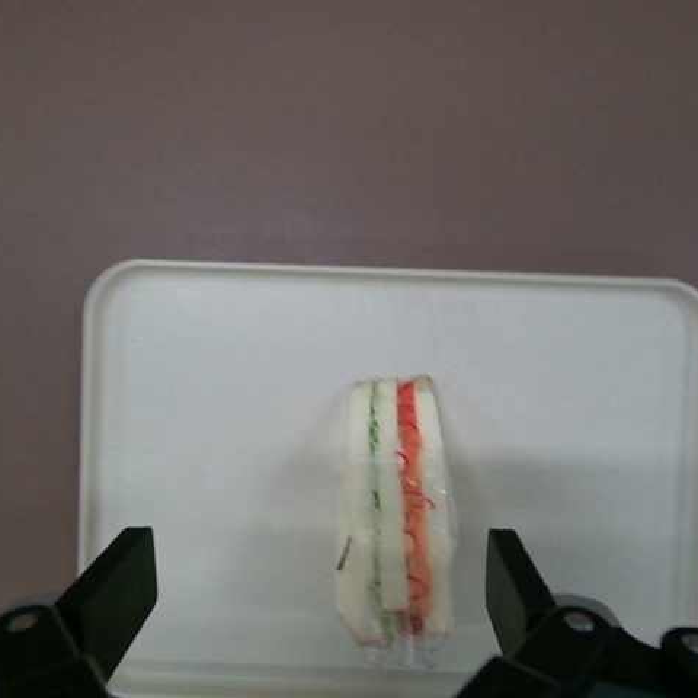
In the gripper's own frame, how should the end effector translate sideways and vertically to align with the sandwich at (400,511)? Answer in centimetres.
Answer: Right 3.1 cm and down 5.4 cm.
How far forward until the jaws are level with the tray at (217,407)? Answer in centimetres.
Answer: About 18.1 cm.
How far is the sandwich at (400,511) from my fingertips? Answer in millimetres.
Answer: About 146 mm.
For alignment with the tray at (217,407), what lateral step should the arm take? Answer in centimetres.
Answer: Left 7.8 cm.
